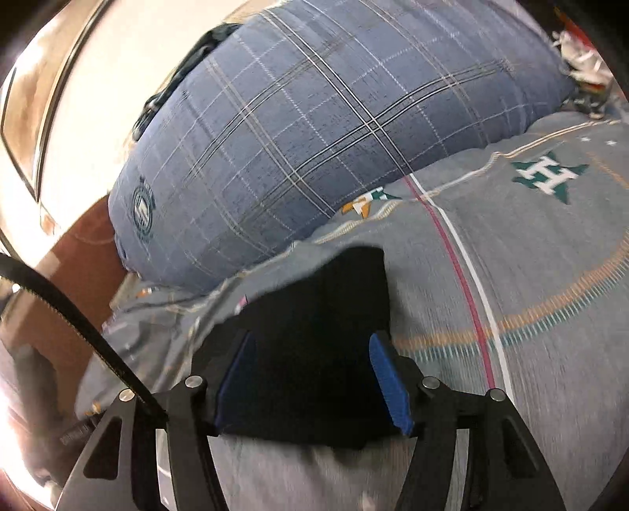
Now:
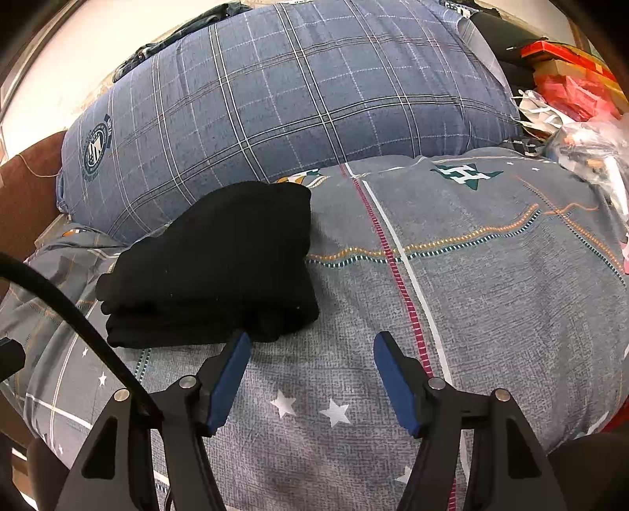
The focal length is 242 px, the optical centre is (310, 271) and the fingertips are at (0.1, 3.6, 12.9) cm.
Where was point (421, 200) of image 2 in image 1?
[511, 235]
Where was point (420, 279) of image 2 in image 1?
[514, 378]
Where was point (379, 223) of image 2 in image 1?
[467, 282]
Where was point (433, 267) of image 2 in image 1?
[528, 357]
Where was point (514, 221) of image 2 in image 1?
[615, 252]
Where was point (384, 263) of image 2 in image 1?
[475, 355]
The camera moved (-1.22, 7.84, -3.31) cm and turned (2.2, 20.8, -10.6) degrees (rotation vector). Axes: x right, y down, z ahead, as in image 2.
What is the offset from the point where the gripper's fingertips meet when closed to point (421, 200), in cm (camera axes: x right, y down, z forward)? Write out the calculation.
In image 1: (511, 235)
Lens distortion: too large to triangulate
Depth ~ 22.9 cm
Right of the camera ~ 11.8 cm
Down from the camera ~ -7.5 cm
Offset = (right, down, depth) - fingertips = (11.8, -7.5, 22.9) - (0.1, 3.6, 12.9) = (11.7, -11.1, 10.0) cm
Between the fingers? no
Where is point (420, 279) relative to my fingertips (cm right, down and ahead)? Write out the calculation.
In image 1: (514, 378)
Lens distortion: too large to triangulate
Depth ~ 16.0 cm
Right of the camera ~ 7.9 cm
Down from the camera ~ 0.6 cm
Offset = (right, down, depth) - fingertips = (7.9, 0.6, 16.0) - (0.1, 3.6, 12.9) = (7.8, -3.0, 3.1) cm
Between the fingers? no
